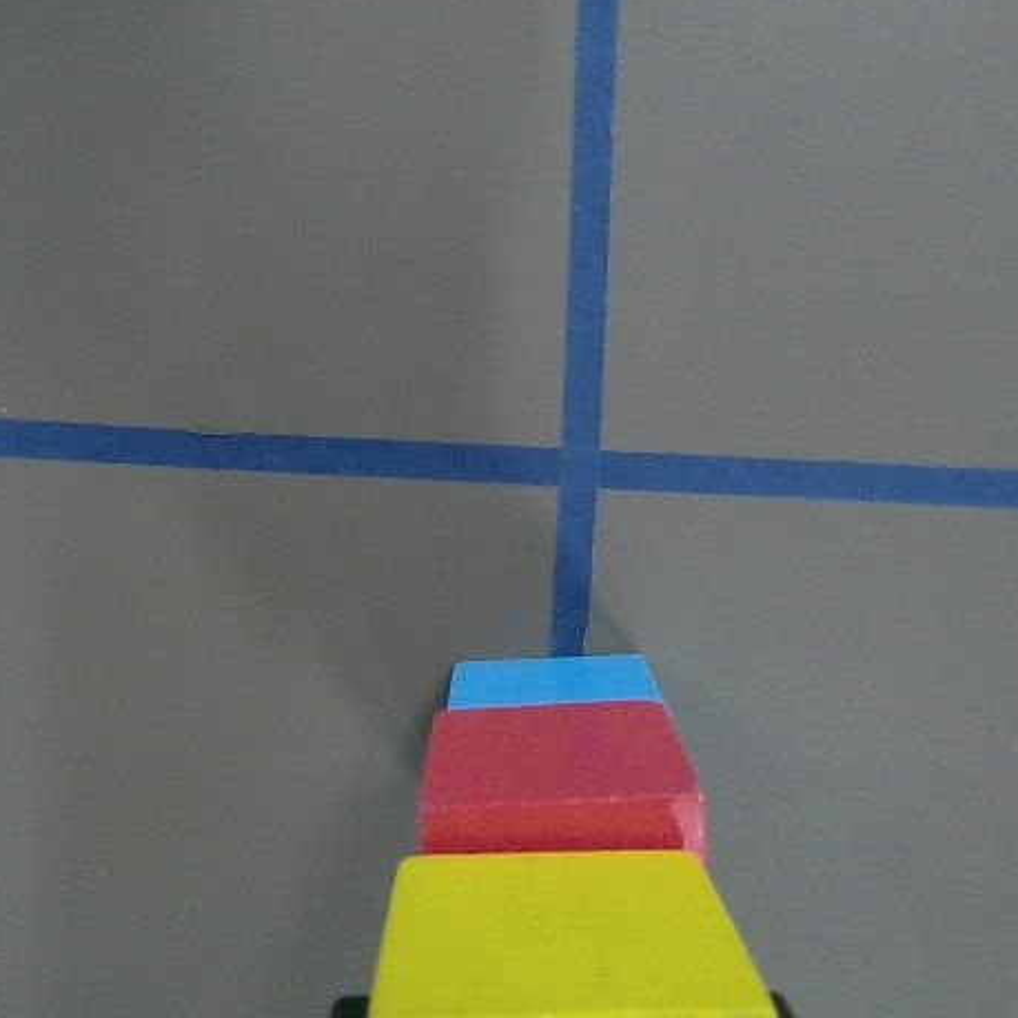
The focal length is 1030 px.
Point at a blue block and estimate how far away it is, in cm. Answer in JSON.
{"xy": [566, 679], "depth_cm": 25.5}
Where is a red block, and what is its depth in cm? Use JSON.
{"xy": [557, 775], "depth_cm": 19.0}
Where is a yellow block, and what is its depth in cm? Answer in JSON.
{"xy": [542, 934], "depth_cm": 15.4}
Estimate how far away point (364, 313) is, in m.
0.261
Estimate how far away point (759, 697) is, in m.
0.273
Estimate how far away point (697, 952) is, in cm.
14.7
